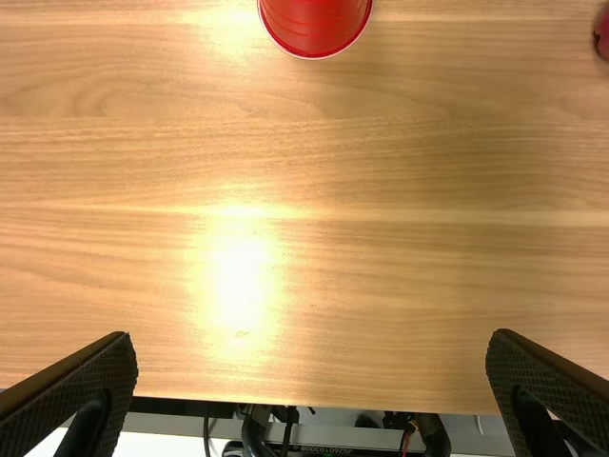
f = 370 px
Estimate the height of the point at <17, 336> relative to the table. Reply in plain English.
Relative to the table, the height of the point at <17, 336> is 0.0 centimeters.
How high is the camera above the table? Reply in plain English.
The lens's height over the table is 32.4 centimeters.
